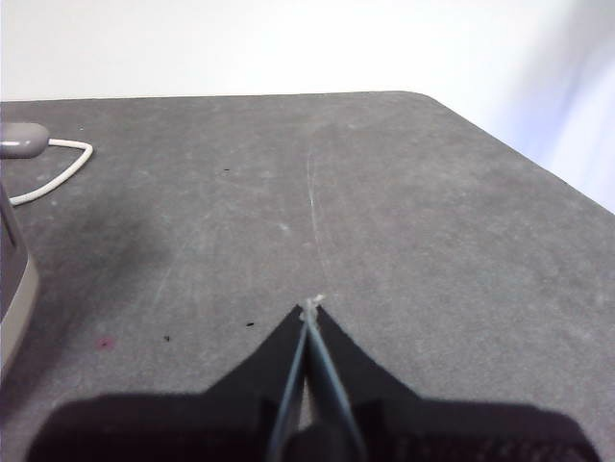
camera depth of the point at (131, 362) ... 26cm
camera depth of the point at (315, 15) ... 70cm
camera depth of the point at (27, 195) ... 41cm
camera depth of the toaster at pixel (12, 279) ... 24cm
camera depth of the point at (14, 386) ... 24cm
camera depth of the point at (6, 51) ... 62cm
